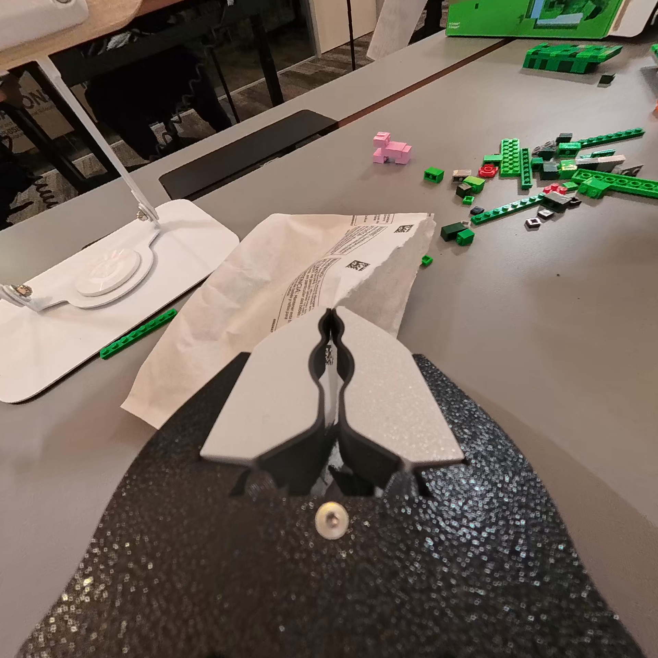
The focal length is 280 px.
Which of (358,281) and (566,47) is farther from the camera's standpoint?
(566,47)

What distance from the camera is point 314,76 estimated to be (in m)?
2.90

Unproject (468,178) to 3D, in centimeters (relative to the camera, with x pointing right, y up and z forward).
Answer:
(12.7, 13.7, 25.2)

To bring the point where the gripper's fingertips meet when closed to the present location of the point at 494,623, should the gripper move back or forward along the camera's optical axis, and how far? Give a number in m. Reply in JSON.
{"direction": "back", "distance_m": 0.105}

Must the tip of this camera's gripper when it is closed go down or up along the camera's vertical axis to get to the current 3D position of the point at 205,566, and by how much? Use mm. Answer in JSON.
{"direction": "down", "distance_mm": 47}

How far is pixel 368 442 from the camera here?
0.07 metres

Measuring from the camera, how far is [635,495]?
0.12m

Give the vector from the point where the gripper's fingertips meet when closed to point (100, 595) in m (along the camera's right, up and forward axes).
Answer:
(-0.036, -0.051, -0.100)

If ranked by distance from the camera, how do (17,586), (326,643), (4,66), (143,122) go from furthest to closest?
1. (143,122)
2. (4,66)
3. (17,586)
4. (326,643)

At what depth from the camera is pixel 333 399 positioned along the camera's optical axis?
0.491 feet

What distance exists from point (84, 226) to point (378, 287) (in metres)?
0.41

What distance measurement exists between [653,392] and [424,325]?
0.12 meters

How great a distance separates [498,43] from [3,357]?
780mm

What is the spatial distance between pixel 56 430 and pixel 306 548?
0.770 ft

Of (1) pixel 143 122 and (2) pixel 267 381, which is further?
(1) pixel 143 122

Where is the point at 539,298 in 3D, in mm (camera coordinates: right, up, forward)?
(138, 20, 180)

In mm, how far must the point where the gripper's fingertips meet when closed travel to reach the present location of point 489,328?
107

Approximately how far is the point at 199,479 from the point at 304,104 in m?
0.57

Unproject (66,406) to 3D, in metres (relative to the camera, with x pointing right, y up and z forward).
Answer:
(-0.189, -0.056, 0.199)

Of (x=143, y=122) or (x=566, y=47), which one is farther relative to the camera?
(x=143, y=122)

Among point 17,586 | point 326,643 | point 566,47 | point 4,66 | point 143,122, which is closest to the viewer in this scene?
point 326,643

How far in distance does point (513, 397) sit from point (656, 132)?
12.33 inches

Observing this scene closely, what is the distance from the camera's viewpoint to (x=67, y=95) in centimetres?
20.4

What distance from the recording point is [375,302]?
0.16 metres

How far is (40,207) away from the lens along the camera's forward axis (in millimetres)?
2313

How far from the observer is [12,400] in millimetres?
207

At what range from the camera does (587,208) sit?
0.22m
